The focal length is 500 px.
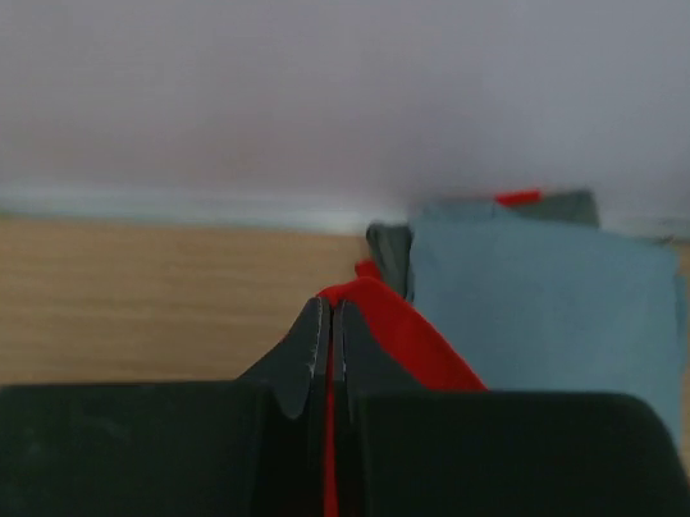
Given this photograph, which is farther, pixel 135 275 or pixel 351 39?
pixel 135 275

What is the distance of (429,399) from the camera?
0.113 ft

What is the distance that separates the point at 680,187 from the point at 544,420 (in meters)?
0.573

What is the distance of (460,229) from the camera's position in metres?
0.480

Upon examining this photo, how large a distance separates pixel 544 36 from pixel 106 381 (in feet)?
1.627

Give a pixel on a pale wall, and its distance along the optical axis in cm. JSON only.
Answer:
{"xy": [314, 59], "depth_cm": 36.8}

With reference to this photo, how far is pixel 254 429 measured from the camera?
3.8cm

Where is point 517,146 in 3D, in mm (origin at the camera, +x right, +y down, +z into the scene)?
(156, -101, 450)

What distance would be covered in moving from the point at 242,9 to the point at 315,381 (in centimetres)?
31.4

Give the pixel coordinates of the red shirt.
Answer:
(410, 334)

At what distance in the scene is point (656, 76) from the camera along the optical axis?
359mm

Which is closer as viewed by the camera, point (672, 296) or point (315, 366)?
point (315, 366)

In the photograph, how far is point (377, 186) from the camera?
531 millimetres

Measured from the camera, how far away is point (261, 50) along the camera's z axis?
1.187 ft

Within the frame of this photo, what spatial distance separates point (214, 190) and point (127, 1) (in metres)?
0.254

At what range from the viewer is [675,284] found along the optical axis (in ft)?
1.535

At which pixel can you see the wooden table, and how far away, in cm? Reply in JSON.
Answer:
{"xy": [96, 302], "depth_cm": 53.9}

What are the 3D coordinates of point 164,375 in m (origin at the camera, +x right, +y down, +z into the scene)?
(-0.183, 0.119, 0.508)

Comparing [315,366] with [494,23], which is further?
[494,23]

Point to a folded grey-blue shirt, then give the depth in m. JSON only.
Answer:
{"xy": [557, 302], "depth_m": 0.450}

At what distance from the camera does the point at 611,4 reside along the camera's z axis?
0.305 metres
